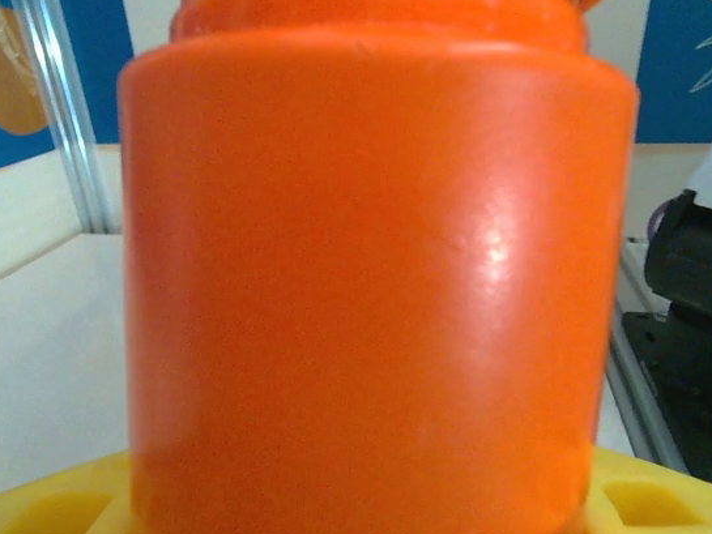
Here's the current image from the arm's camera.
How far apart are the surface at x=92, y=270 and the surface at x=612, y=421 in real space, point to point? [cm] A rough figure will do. approx. 62 centimeters
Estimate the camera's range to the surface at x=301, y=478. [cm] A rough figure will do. approx. 5 centimeters
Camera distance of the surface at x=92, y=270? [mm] approx. 665 millimeters
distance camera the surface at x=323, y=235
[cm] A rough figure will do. approx. 5 centimeters
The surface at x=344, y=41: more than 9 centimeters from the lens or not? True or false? false
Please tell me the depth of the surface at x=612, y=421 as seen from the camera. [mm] approx. 380 millimeters
